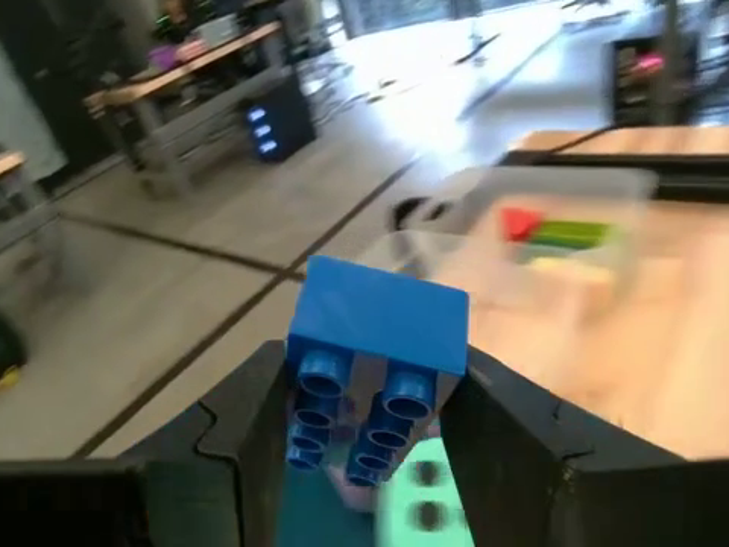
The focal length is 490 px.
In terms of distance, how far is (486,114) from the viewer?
10.829ft

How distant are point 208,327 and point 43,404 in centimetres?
79.6

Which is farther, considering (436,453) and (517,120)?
(517,120)

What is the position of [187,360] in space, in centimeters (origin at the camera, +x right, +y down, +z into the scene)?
(-75.6, 37.2, 203.4)

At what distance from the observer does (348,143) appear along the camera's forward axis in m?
3.64

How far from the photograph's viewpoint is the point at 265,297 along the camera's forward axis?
2.27m

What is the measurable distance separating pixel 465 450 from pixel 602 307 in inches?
16.47

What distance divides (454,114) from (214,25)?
6.020 feet

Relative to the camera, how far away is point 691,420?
358 millimetres

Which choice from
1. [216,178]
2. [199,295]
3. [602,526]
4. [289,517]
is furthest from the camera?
[216,178]

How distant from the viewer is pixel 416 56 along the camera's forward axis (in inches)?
191.25

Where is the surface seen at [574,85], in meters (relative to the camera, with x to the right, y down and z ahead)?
(1.347, -1.210, 3.290)

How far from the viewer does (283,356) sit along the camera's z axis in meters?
0.09

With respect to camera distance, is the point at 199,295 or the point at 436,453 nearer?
the point at 436,453

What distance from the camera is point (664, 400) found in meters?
0.38

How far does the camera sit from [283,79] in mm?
3631

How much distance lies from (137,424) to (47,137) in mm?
3441

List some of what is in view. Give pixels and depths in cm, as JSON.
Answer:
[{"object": "blue brick", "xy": [375, 374], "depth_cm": 9.0}]
